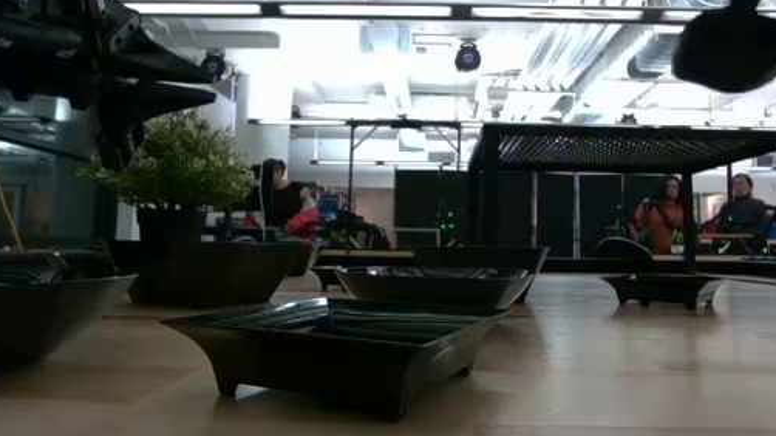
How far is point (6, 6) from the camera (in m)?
0.410
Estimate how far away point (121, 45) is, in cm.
39.4
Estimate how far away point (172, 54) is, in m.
0.419
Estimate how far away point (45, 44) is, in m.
0.386
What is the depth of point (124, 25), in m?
0.394
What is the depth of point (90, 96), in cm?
41.9
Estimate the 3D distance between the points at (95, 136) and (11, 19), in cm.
10.3
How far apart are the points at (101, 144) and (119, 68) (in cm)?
8.2
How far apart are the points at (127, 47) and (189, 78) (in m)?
0.051
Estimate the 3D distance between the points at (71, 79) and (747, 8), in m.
0.516
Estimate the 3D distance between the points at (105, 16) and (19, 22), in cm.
6.6
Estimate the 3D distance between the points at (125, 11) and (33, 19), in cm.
6.8
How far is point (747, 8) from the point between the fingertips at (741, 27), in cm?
1.4
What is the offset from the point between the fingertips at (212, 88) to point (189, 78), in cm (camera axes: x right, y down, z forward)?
-1.0, -0.5, -2.0
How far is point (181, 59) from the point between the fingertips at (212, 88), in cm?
3.2
